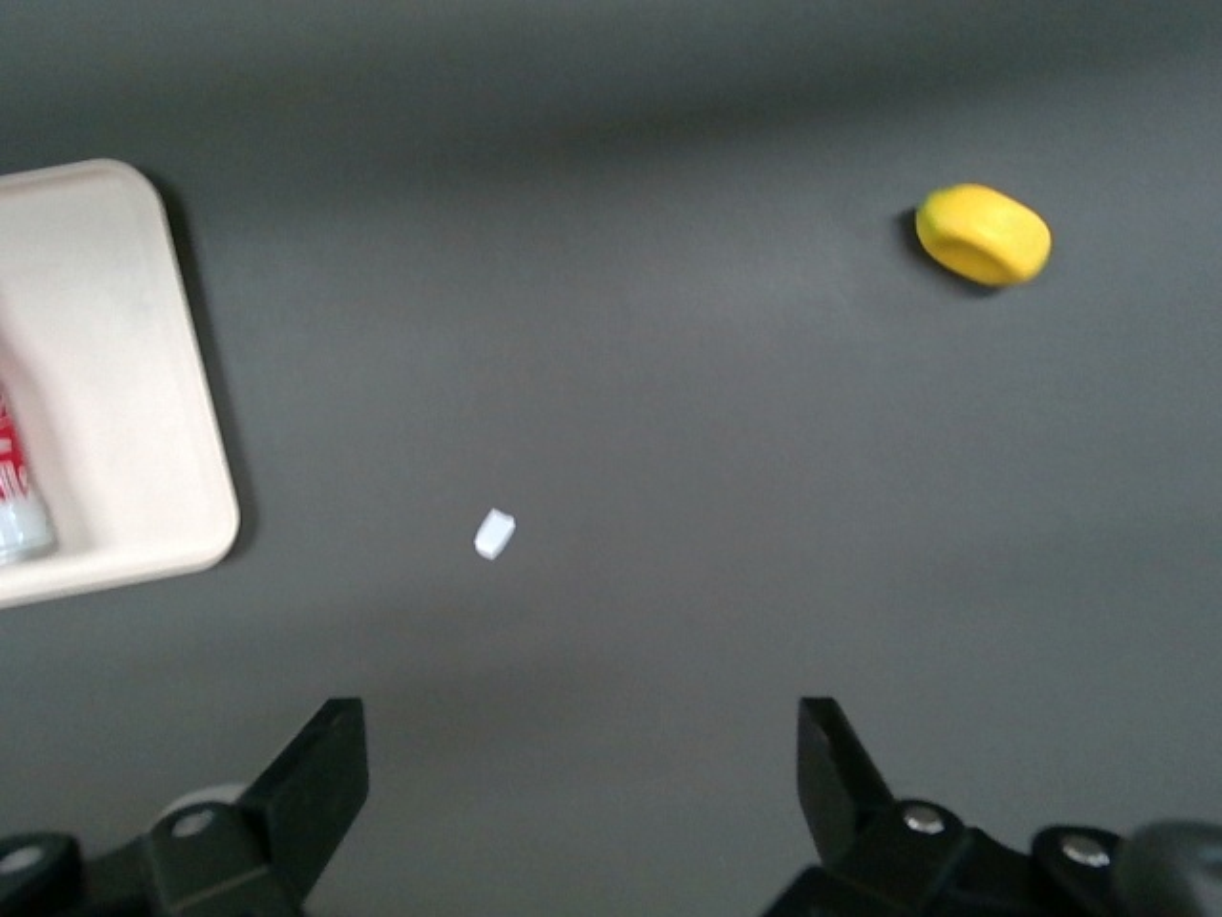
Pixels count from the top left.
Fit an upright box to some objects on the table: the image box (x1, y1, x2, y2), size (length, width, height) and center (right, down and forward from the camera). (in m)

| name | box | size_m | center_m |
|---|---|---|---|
| yellow toy lemon | [916, 183, 1052, 287] | [0.081, 0.046, 0.052] | [0.232, -0.141, 0.467] |

